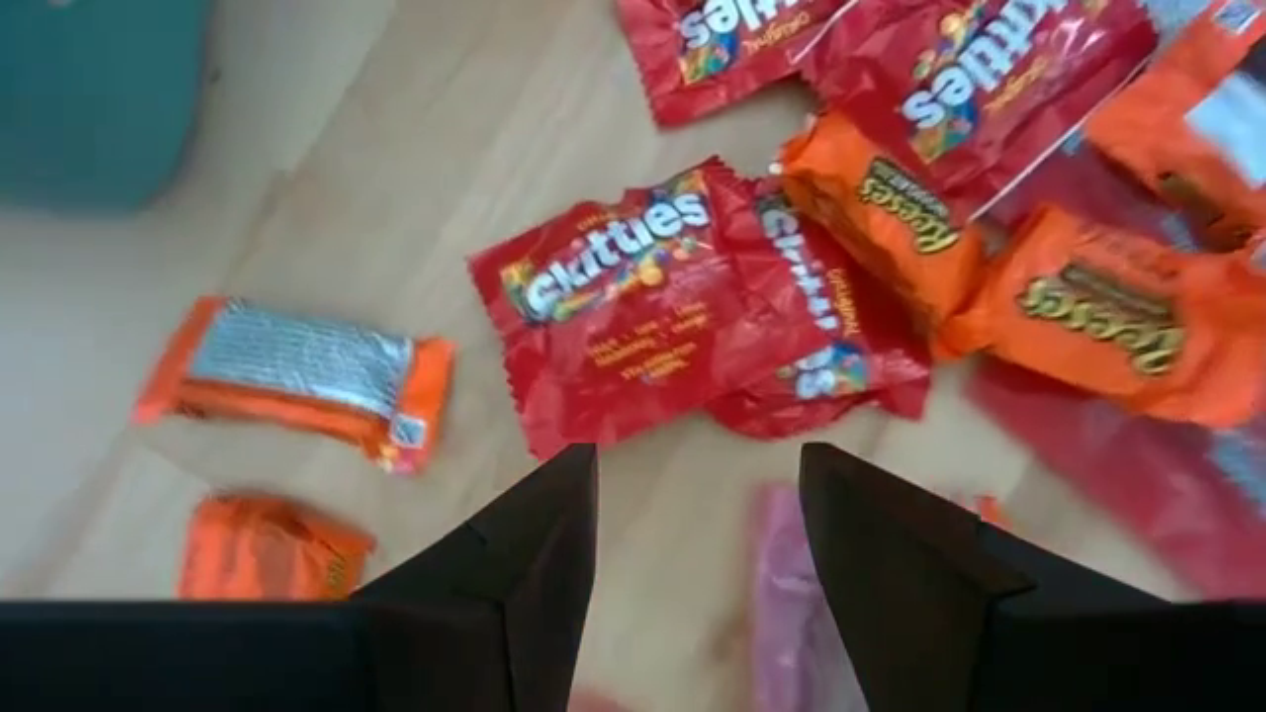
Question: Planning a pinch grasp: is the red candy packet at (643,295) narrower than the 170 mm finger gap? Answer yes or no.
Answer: yes

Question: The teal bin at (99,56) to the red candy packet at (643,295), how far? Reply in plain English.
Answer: Straight line: 141 mm.

